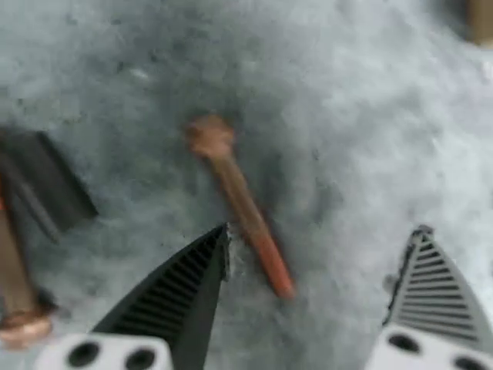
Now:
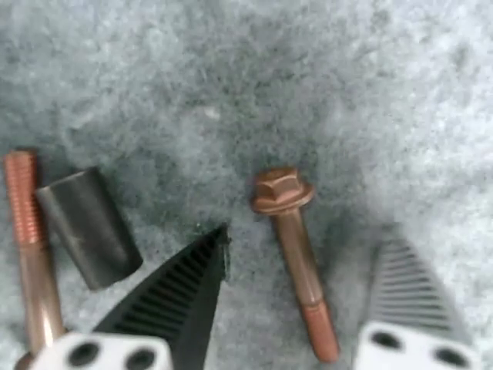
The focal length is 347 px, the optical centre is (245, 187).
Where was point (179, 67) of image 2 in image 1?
[100, 34]
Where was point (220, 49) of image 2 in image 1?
[134, 16]
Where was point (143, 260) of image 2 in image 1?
[100, 214]
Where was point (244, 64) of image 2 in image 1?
[157, 25]
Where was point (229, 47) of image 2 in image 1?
[141, 13]
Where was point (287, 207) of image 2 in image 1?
[218, 142]
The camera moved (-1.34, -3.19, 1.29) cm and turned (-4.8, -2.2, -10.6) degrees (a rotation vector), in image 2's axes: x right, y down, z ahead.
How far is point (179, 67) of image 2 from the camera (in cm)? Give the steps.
Match in image 1: (100, 34)
Lens distortion: small
Without the rotation = (100, 34) rotated by (4.8, 2.2, 10.6) degrees = (143, -24)
Shift in y = -24 - 67 = -91 px
Pixels from centre = -24 - 187 = -211 px
Depth = (focal length × move down - pixels from centre × move ahead) / shift = (347 × (-3.19) - (-211) × 1.29) / (-91) = (-1106.93 - (-272.19)) / (-91) = -834.74 / (-91) = 9.2 cm
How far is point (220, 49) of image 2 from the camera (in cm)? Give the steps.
Match in image 1: (134, 16)
Lens distortion: small
Without the rotation = (134, 16) rotated by (4.8, 2.2, 10.6) degrees = (181, -37)
Shift in y = -37 - 49 = -86 px
Pixels from centre = -37 - 187 = -224 px
Depth = (focal length × move down - pixels from centre × move ahead) / shift = (347 × (-3.19) - (-224) × 1.29) / (-86) = (-1106.93 - (-288.96)) / (-86) = -817.97 / (-86) = 9.5 cm
